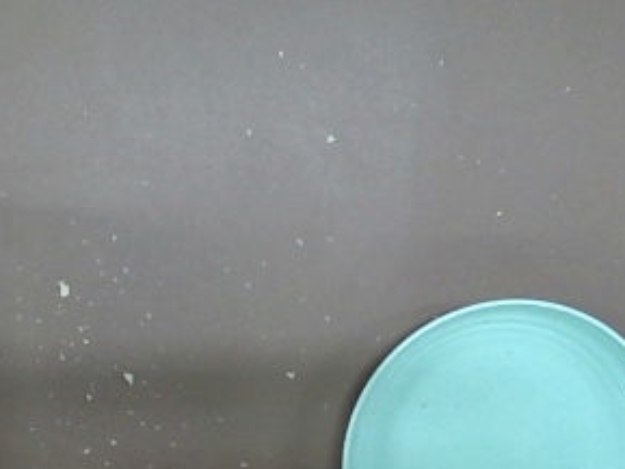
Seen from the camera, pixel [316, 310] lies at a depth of 506 millimeters.
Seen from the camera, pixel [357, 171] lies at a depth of 507 millimeters.
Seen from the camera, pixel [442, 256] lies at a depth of 512 millimeters.
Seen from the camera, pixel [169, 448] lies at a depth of 500 millimeters.
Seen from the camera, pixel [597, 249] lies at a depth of 519 millimeters.
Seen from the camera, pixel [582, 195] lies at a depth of 518 millimeters.
